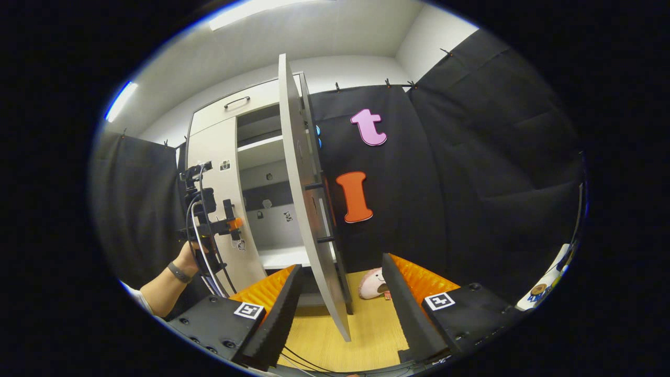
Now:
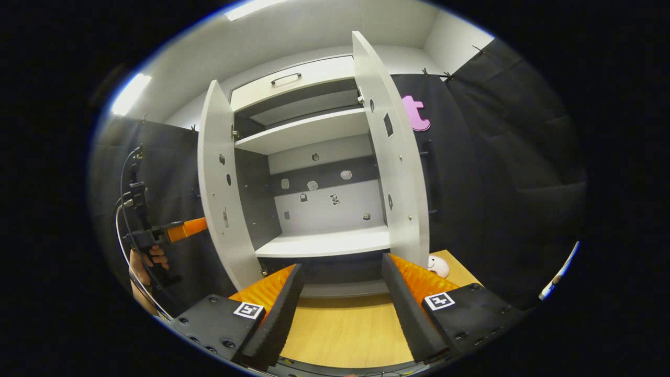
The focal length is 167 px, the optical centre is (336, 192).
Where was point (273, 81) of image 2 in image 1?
[226, 106]
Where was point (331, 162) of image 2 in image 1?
[282, 181]
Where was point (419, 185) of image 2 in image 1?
[299, 215]
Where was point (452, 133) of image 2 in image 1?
[410, 145]
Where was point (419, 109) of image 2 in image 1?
[375, 122]
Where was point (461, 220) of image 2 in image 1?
[422, 232]
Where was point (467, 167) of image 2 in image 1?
[426, 179]
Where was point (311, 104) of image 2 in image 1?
[262, 126]
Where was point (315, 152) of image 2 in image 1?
[269, 171]
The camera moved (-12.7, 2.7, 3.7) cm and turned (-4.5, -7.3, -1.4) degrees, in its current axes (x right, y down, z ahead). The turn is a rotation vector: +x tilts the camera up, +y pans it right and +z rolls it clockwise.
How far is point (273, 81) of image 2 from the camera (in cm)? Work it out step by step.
Same point in image 1: (226, 106)
Lens distortion: too large to triangulate
Depth ≈ 43.2 cm
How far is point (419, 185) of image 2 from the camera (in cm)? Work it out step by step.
Same point in image 1: (299, 215)
Lens distortion: too large to triangulate
Depth ≈ 19.5 cm
